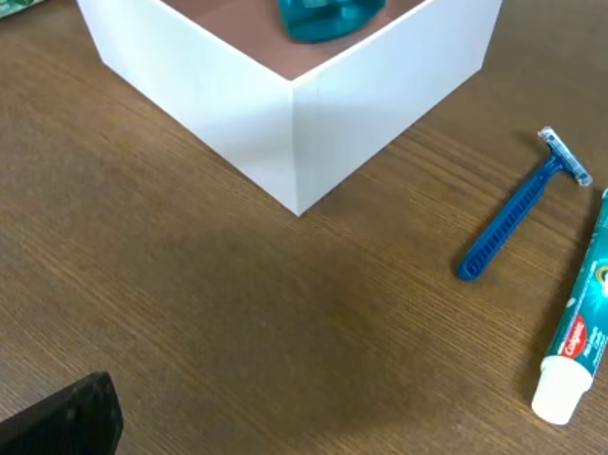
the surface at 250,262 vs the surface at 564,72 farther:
the surface at 564,72
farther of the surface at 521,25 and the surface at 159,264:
the surface at 521,25
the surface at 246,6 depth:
40.0 centimetres
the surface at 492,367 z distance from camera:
22.7 centimetres
